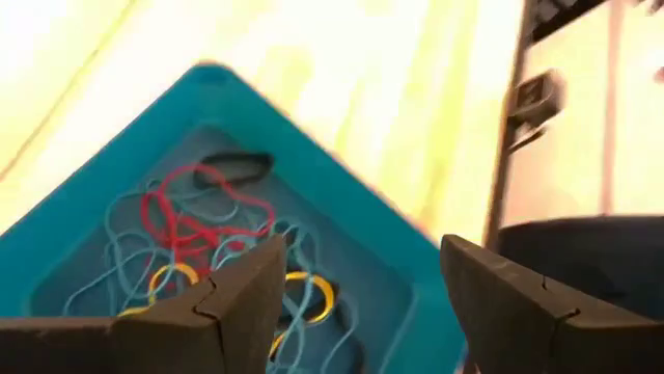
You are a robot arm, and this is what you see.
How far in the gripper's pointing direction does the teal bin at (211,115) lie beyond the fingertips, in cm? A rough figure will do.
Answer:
about 16 cm
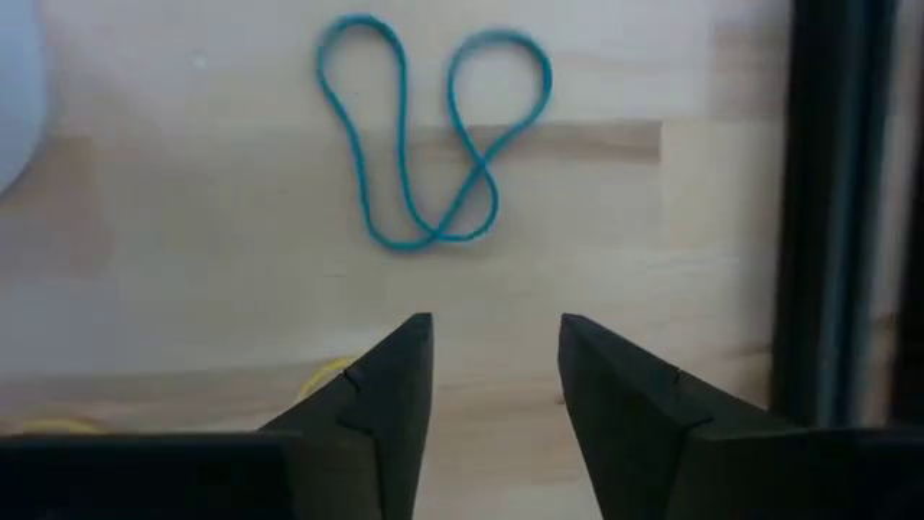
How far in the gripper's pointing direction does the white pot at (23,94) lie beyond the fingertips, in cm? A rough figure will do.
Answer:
about 5 cm
